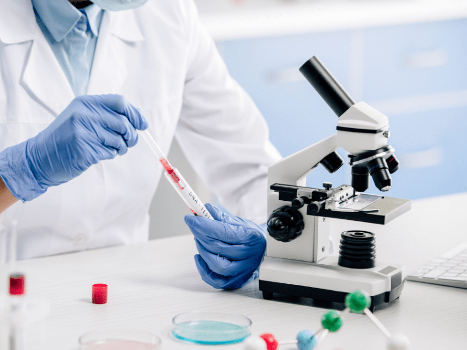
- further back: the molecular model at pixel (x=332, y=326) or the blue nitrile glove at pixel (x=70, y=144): The blue nitrile glove.
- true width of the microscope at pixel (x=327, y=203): 0.18m.
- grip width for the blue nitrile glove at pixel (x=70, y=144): 0.08m.
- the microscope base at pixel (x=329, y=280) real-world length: 0.18m.
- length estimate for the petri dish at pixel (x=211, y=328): 0.09m.
